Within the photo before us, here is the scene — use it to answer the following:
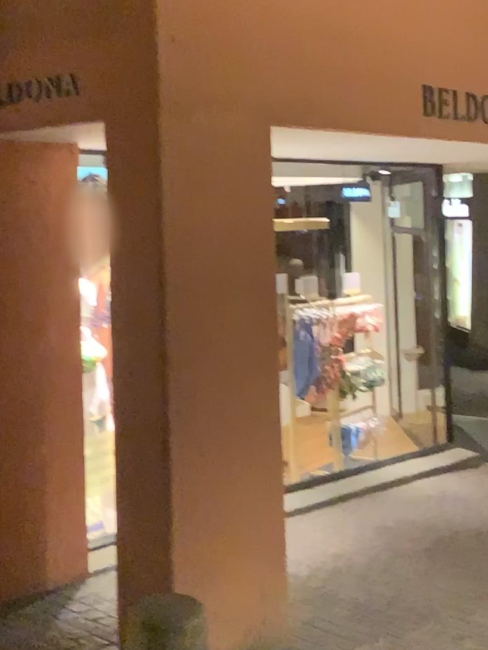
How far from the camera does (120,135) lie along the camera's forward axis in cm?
368

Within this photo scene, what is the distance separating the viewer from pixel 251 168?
4171 millimetres

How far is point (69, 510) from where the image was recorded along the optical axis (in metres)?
4.90

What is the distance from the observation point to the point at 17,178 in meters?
4.67

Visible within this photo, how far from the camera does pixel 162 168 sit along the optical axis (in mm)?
3729

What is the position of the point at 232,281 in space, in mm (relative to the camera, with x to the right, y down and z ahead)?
(-46, -180, 4098)

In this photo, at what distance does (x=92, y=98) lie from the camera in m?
3.69

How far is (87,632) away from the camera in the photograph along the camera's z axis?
14.0 ft

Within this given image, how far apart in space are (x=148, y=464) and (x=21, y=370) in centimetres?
124

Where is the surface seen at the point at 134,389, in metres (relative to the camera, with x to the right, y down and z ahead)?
(-0.41, 0.23, 3.75)

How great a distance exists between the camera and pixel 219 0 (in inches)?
157

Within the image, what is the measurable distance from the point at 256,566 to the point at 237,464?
17.5 inches

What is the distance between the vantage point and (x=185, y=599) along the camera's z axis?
11.8ft

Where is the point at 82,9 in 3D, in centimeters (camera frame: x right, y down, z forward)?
(-61, -119, 367)

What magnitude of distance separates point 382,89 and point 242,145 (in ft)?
3.32
